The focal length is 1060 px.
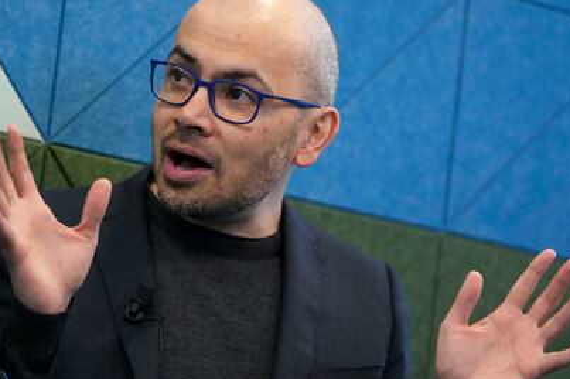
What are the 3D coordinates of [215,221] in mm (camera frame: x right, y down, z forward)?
(-148, 68, 2254)

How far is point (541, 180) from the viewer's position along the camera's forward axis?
2.99 m

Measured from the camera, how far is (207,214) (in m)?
2.15

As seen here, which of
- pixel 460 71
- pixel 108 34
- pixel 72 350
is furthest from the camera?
pixel 460 71

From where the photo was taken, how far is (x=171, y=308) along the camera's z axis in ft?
6.98

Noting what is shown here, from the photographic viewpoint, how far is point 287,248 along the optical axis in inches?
89.9

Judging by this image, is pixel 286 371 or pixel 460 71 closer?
pixel 286 371

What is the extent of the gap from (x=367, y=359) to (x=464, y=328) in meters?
0.38

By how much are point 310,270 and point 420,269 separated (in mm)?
620

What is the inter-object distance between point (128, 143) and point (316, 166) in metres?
0.49

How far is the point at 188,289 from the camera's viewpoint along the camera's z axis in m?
2.16

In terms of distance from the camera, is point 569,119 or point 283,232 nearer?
point 283,232

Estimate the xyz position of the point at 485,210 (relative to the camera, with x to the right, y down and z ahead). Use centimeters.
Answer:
(55, 6, 291)

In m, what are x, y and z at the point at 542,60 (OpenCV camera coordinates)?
(0.73, -0.37, 2.98)

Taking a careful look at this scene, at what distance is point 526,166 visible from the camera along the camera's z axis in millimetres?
2967

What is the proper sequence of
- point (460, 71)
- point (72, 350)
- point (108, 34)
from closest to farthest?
point (72, 350)
point (108, 34)
point (460, 71)

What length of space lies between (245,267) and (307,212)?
0.47 m

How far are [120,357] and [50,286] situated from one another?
1.25ft

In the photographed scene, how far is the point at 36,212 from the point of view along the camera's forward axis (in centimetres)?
171

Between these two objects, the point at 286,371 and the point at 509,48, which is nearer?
the point at 286,371

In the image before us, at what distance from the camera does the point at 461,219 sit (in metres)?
2.88

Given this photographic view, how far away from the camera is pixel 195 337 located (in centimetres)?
212

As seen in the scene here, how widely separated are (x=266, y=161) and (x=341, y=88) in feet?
1.87
